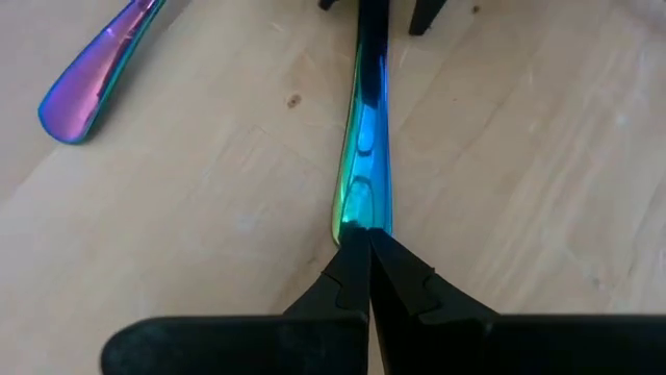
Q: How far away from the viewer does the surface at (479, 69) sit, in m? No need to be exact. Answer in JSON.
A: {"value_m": 0.11}
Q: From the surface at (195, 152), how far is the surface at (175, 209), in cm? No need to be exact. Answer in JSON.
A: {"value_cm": 2}
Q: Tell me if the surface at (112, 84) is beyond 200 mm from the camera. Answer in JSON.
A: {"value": false}
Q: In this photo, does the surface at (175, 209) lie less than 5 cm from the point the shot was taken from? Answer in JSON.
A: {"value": false}
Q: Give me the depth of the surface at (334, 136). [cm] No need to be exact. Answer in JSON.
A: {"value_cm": 10}
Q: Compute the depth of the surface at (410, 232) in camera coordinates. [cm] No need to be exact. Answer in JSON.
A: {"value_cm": 10}
